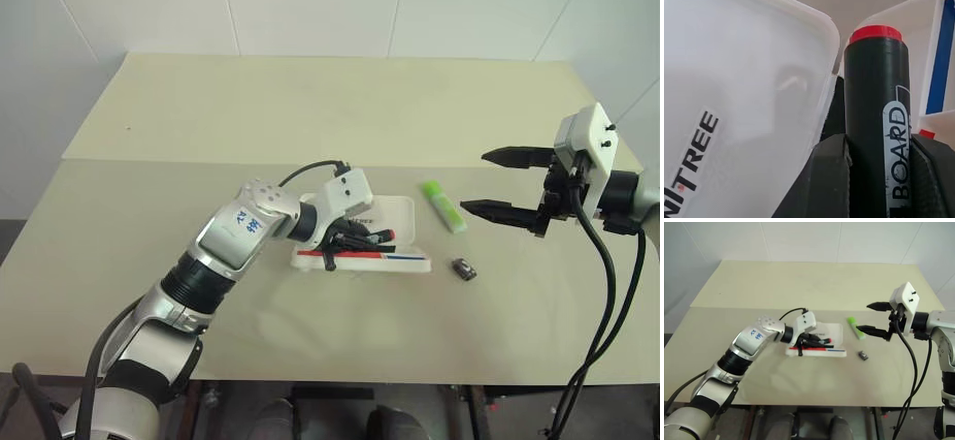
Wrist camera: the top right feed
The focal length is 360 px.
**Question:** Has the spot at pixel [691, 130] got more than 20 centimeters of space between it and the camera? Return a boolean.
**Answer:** false

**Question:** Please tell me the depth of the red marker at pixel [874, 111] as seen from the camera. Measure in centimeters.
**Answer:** Depth: 9.0 centimeters.

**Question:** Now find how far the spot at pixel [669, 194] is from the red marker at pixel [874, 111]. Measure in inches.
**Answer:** 3.4 inches or so.

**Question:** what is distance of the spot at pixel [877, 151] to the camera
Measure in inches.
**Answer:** That's 3.4 inches.

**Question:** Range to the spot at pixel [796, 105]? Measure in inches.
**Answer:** 6.4 inches, roughly.

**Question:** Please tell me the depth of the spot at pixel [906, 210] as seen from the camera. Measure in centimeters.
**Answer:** The spot at pixel [906, 210] sits about 8.1 centimeters away.

